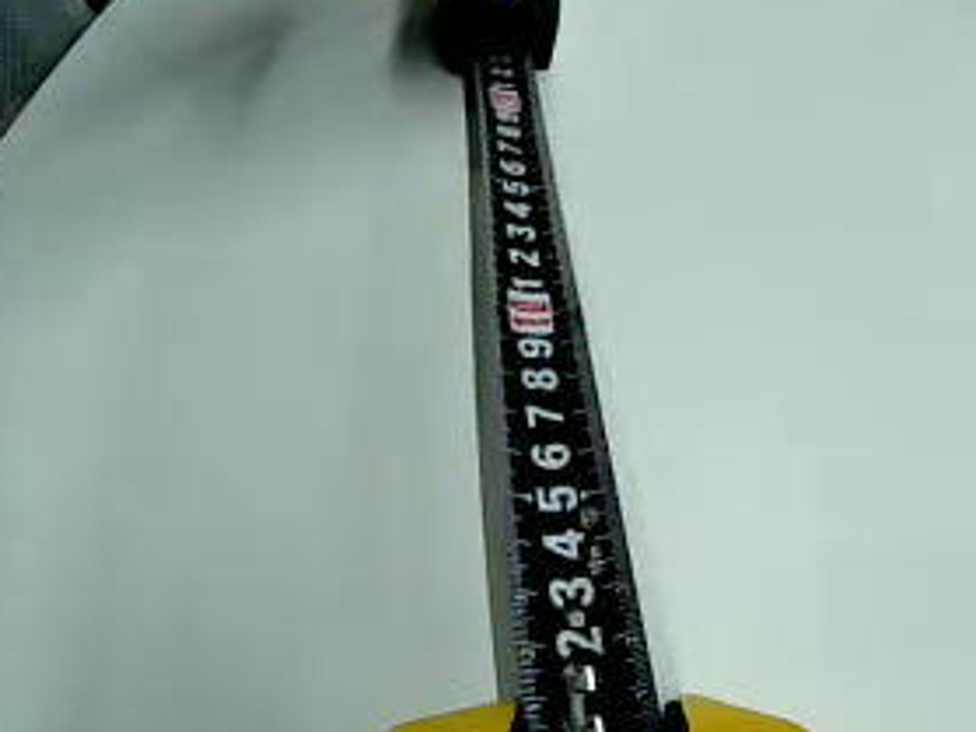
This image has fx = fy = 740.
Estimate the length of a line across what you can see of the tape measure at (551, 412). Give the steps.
Actual size ≈ 2.5 cm
Edge pixels: (483, 426), (596, 403)
Apparent size = √((596 − 483)² + (426 − 403)²) = 115 px
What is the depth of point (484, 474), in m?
0.160
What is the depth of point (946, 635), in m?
0.139
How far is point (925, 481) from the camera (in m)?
0.163
